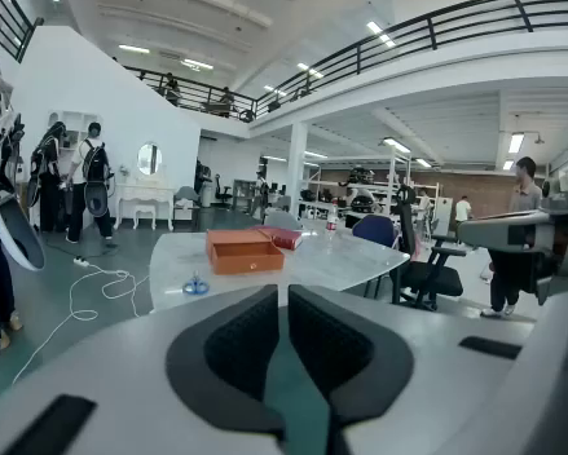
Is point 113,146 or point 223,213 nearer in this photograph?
point 113,146

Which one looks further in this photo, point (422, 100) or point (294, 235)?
point (422, 100)

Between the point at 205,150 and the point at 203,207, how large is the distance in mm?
1840

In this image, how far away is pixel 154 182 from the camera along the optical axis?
3135 mm

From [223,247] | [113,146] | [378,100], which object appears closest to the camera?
[223,247]

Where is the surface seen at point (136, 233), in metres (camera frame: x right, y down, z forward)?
(-2.349, 0.174, 2.703)

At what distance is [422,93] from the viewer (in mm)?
1714

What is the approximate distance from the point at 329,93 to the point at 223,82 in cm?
670.3

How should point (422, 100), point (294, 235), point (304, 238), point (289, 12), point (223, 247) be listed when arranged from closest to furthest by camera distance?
point (223, 247)
point (294, 235)
point (304, 238)
point (422, 100)
point (289, 12)

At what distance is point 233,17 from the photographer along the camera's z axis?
3.72 metres

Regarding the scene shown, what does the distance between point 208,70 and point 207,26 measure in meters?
2.17

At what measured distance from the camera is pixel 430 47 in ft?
4.98

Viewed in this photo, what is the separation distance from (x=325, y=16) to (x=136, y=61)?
6637 millimetres

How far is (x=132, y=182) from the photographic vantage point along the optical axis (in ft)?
9.38

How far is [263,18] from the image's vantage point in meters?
3.90

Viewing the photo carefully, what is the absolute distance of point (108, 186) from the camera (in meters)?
2.06

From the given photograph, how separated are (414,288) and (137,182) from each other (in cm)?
412.7

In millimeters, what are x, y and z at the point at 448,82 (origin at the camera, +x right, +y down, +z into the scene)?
(1851, -1504, 1385)

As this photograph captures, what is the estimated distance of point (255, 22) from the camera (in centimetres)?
399.7

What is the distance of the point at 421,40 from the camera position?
1658 millimetres

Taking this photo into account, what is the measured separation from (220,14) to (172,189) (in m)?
5.72

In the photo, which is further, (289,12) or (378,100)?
(289,12)

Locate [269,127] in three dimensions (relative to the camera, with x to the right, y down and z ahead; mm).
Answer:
(-365, -2565, 4545)
